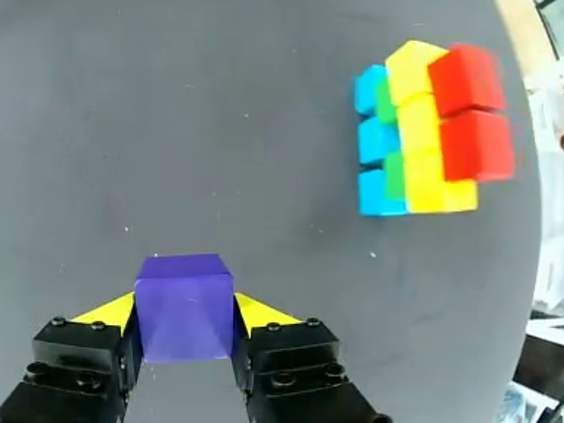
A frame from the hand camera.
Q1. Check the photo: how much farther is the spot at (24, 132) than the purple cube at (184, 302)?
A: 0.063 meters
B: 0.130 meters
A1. A: 0.063 meters

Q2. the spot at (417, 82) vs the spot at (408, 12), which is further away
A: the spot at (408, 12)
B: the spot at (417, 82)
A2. A: the spot at (408, 12)

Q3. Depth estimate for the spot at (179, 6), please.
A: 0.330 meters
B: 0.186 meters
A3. B: 0.186 meters

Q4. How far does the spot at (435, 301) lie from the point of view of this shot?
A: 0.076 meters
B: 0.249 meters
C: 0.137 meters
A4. B: 0.249 meters

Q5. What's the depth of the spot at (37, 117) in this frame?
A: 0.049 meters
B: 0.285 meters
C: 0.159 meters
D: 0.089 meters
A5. C: 0.159 meters

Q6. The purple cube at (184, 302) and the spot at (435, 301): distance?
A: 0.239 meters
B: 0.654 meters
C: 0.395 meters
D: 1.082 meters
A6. A: 0.239 meters

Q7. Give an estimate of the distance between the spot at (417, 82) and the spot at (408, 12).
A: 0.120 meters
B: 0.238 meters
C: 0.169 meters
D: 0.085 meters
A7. C: 0.169 meters

